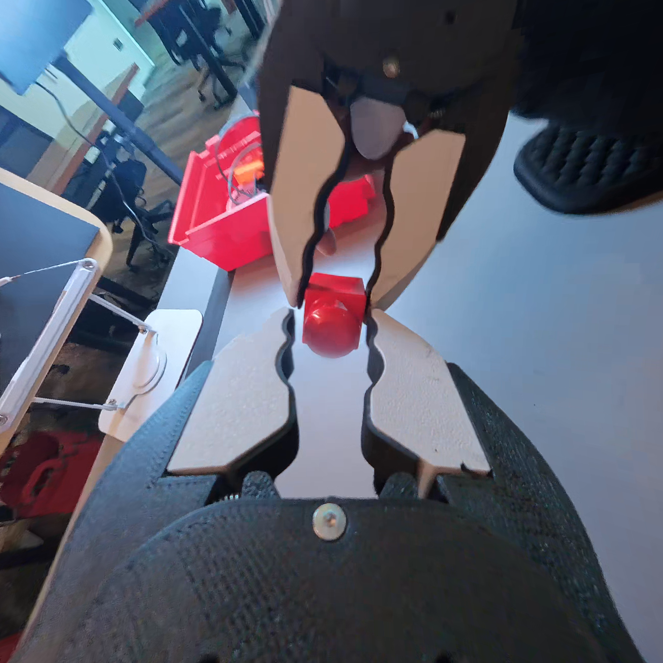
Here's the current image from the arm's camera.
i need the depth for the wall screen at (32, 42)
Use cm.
40.3 cm.

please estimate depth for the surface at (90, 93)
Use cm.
48.6 cm.

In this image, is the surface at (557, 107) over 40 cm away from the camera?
Nope.

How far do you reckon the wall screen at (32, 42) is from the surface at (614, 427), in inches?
32.7 in.

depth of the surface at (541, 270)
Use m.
0.269 m.

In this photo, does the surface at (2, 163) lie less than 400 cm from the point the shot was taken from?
Yep.

